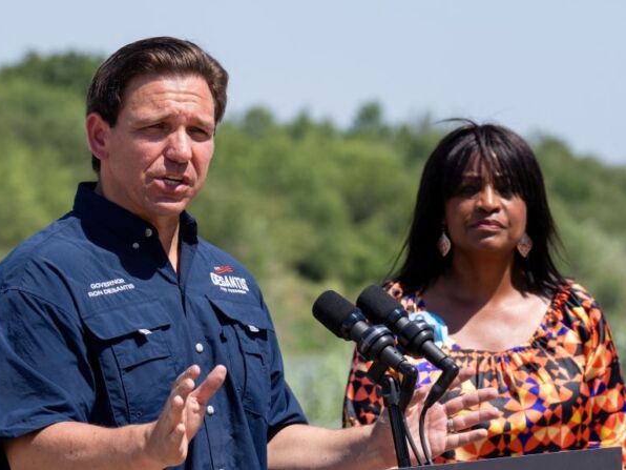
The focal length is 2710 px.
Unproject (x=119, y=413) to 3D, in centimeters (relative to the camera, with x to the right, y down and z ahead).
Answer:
(-45, 41, 621)

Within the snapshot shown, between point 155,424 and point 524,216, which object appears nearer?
point 155,424

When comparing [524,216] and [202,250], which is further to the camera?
[524,216]

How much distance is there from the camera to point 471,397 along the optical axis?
22.8ft

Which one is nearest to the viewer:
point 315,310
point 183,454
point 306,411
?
point 183,454

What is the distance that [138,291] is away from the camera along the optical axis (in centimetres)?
652

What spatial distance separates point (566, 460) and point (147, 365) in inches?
45.3

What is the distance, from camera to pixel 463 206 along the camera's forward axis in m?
9.41

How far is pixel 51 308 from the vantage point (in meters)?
6.12

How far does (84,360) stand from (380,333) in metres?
0.68

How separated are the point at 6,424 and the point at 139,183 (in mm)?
879

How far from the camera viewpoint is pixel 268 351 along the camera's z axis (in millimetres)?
7163

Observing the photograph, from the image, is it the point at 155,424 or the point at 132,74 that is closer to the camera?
the point at 155,424

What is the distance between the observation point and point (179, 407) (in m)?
5.47

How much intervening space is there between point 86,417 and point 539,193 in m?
3.84

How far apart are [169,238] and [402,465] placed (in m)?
0.99

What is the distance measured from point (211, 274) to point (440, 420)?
701 mm

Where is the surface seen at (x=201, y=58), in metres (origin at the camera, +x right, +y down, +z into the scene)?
(-0.28, -0.44, 6.80)

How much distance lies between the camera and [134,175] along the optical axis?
21.5ft

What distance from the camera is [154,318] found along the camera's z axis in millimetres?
6466

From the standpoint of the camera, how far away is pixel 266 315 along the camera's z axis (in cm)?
728

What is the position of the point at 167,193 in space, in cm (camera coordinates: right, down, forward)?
(-35, -10, 656)

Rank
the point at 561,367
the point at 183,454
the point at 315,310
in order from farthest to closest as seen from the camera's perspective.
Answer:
1. the point at 561,367
2. the point at 315,310
3. the point at 183,454
